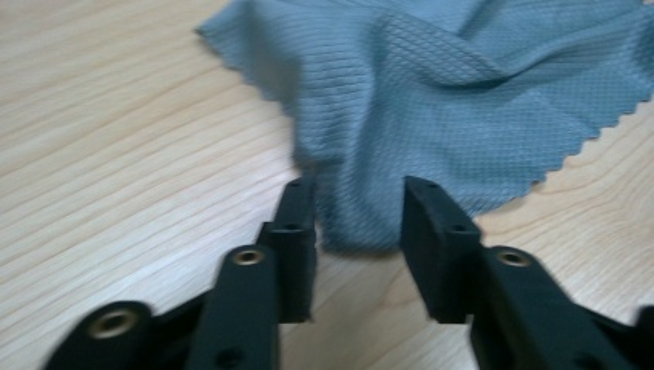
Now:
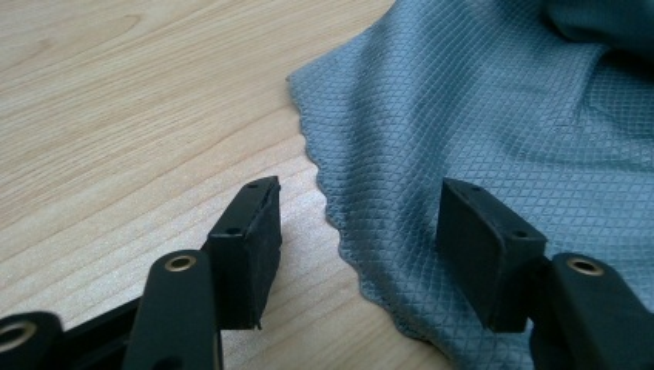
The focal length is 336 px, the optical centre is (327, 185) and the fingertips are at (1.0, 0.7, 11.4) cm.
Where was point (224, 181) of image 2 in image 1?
[158, 130]
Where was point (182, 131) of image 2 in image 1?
[121, 90]
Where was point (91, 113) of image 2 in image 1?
[34, 76]
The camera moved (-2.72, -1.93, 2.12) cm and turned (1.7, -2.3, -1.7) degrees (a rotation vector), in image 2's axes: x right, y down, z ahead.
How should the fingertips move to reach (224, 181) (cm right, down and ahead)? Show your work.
In image 1: (158, 130)
Lens distortion: small
Corrected for the turn = (158, 130) rotated by (-1.7, 2.3, 1.7) degrees = (177, 136)
Disparity in x = 177 - 224 = -47 px
Pixels from centre = 177 - 327 = -150 px
Depth = (focal length · move right - pixels from centre · move ahead) / disparity = (336 · (-2.72) - (-150) · 2.12) / (-47) = (-913.92 - (-318)) / (-47) = -595.92 / (-47) = 12.7 cm
Right of the camera = (x - centre x) · depth / focal length = (224 - 327) · 12.7 / 336 = -3.9 cm
Down from the camera = (y - centre y) · depth / focal length = (181 - 185) · 12.7 / 336 = -0.2 cm
Offset = (right, down, depth) - fingertips = (-3.9, -0.2, 12.7) - (1.0, 0.7, 11.4) = (-4.9, -0.9, 1.3) cm
Between the fingers? no
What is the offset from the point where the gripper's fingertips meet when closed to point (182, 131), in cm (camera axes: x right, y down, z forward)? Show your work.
In image 1: (121, 90)
Lens distortion: small
Corrected for the turn = (121, 90) rotated by (-1.7, 2.3, 1.7) degrees = (143, 97)
Disparity in x = 143 - 182 = -39 px
Pixels from centre = 143 - 327 = -184 px
Depth = (focal length · move right - pixels from centre · move ahead) / disparity = (336 · (-2.72) - (-184) · 2.12) / (-39) = (-913.92 - (-390.08)) / (-39) = -523.84 / (-39) = 13.4 cm
Right of the camera = (x - centre x) · depth / focal length = (182 - 327) · 13.4 / 336 = -5.8 cm
Down from the camera = (y - centre y) · depth / focal length = (131 - 185) · 13.4 / 336 = -2.2 cm
Offset = (right, down, depth) - fingertips = (-5.8, -2.2, 13.4) - (1.0, 0.7, 11.4) = (-6.8, -2.9, 2.0) cm
Between the fingers? no
